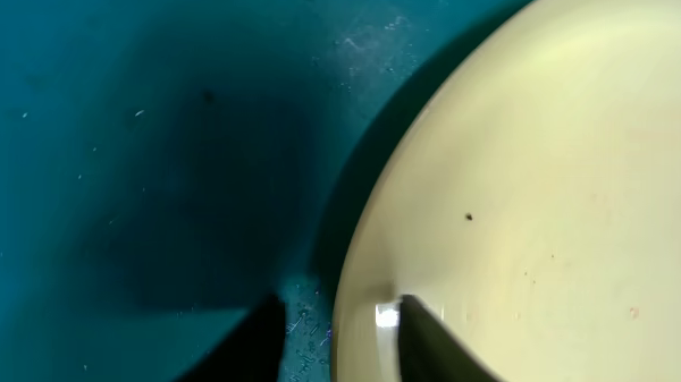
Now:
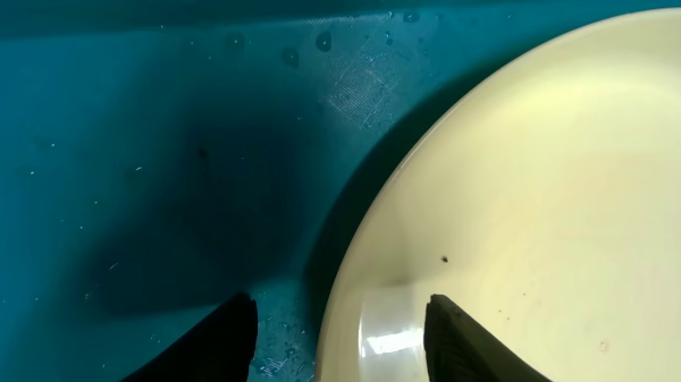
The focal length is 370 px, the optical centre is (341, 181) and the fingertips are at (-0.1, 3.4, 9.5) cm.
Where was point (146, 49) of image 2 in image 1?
out of view
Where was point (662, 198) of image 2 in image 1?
out of view
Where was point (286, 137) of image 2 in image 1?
[301, 81]
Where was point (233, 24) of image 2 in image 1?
out of view
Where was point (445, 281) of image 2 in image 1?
[468, 242]
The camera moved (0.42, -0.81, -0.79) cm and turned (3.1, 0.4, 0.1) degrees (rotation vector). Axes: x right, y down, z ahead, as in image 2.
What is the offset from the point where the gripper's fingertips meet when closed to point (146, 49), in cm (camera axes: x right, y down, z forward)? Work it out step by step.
In image 1: out of view, so can't triangulate
Estimated depth: about 9.1 cm
Right of the camera = (x - centre x) * depth / focal length = (146 - 341) * 9.1 / 370 = -4.8 cm
Down from the camera = (y - centre y) * depth / focal length = (49 - 181) * 9.1 / 370 = -3.2 cm
From the fingertips = (right, down, depth) - fingertips = (-4.8, -3.2, 9.1) - (-0.1, 3.4, 9.5) = (-4.7, -6.6, -0.4) cm
If I closed now, would that point be between the fingertips? no
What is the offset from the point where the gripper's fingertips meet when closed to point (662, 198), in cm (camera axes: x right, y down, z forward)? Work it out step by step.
In image 1: out of view, so can't triangulate
Estimated depth: about 12.0 cm
Right of the camera: about 10.6 cm
Down from the camera: about 0.6 cm
From the fingertips = (right, down, depth) - fingertips = (10.6, 0.6, 12.0) - (-0.1, 3.4, 9.5) = (10.7, -2.8, 2.5) cm
If I closed now, would that point be between the fingertips? no
